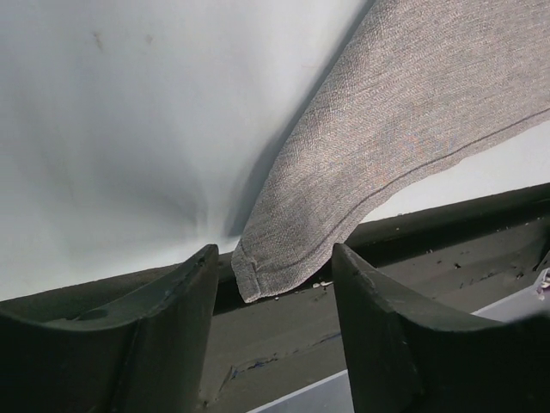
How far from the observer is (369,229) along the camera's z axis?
8.49 inches

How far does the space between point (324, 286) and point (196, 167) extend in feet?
0.406

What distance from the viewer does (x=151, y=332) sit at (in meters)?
0.071

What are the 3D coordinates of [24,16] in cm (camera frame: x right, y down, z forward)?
(-6.6, -5.0, 8.9)

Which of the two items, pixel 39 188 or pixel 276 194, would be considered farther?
pixel 276 194

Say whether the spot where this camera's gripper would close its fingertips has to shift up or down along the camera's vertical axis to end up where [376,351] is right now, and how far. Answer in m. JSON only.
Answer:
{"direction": "down", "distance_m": 0.019}

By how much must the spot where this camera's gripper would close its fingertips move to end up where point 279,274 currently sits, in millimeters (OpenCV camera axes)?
(4, 15, 11)

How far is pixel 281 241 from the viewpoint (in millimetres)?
158

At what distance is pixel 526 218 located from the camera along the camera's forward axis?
308mm

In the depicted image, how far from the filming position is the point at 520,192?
0.281m

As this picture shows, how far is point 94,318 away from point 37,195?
0.225 feet

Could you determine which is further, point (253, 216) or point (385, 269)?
point (385, 269)

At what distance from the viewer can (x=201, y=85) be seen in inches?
4.65

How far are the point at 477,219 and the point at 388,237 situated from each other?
3.88 inches

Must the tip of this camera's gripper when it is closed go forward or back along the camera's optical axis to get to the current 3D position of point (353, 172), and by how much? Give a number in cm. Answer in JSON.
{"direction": "forward", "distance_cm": 2.5}

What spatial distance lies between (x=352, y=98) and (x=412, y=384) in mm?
119

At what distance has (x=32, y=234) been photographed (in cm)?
11.9

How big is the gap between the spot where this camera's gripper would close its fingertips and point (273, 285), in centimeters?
2.3

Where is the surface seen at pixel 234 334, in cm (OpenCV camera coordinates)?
(-2.4, 7.6, 19.7)

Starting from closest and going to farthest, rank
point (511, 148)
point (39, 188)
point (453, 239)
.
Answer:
point (39, 188) → point (511, 148) → point (453, 239)

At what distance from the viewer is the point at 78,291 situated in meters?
0.141

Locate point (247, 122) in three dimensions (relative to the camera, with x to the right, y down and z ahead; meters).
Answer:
(-0.011, -0.033, 0.134)

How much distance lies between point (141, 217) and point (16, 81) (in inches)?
2.34

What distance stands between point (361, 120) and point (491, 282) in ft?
0.932

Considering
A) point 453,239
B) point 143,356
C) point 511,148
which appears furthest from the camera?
point 453,239

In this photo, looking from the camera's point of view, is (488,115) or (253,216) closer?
(253,216)

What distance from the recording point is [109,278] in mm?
144
